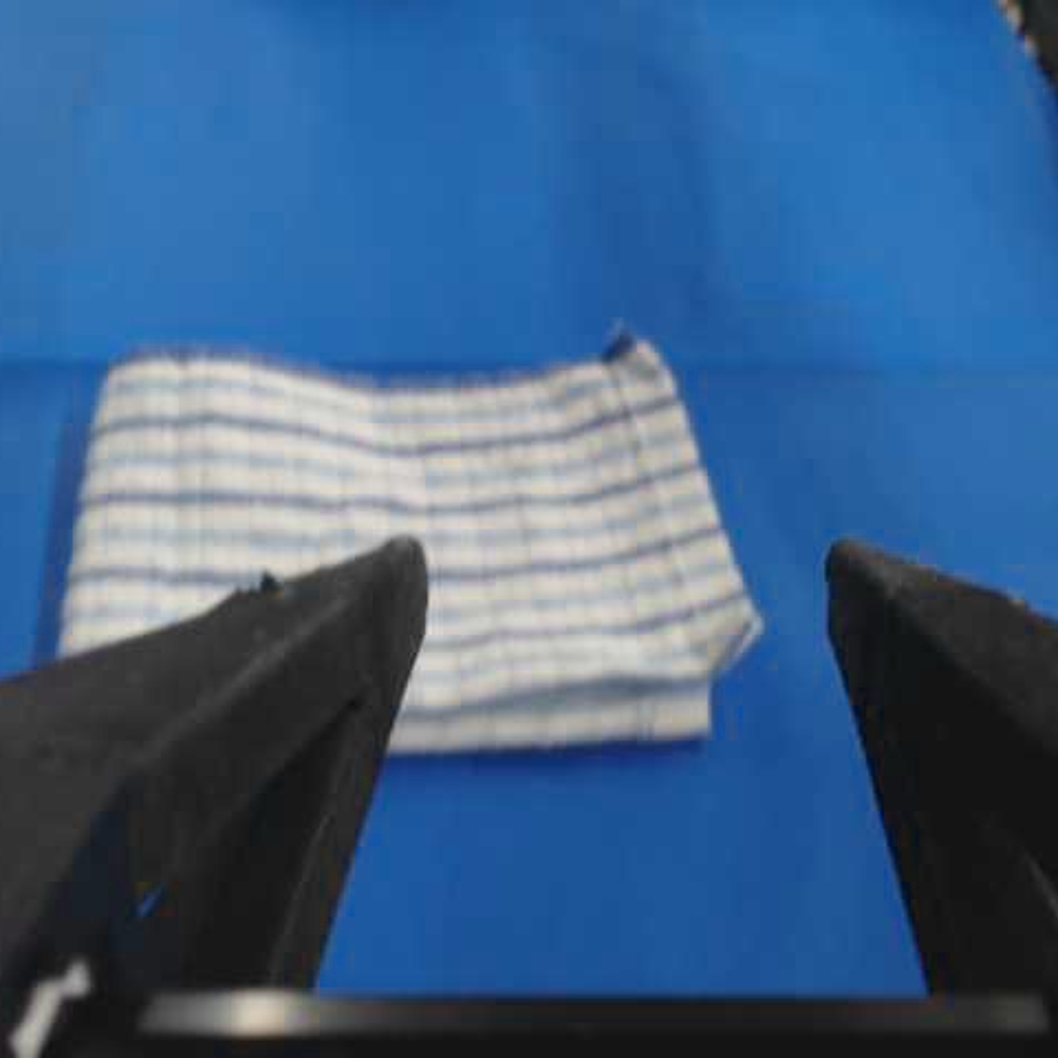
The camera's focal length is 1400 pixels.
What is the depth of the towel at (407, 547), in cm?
40.6
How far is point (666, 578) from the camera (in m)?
0.415
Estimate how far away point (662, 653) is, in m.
0.394
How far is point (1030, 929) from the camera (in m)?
0.125
